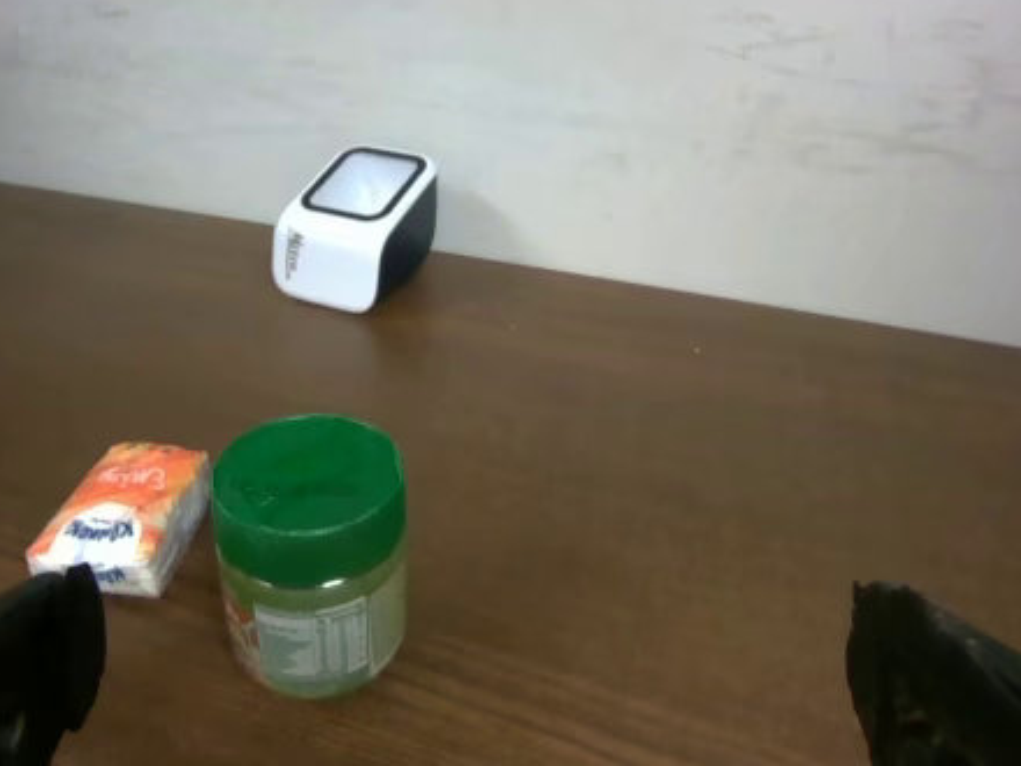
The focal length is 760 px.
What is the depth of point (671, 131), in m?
0.564
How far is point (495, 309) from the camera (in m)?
0.575
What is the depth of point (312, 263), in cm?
54.8
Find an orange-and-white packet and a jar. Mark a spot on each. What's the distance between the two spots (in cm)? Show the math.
Orange-and-white packet: pixel (121, 530), depth ~ 31.0 cm
Jar: pixel (307, 477), depth ~ 25.3 cm
Gap across the image ~ 9.4 cm
Depth gap = 31.0 - 25.3 = 5.7 cm
Straight-line distance = sqrt(gap across the image**2 + depth gap**2) = sqrt(9.4**2 + 5.7**2) = 11.0 cm
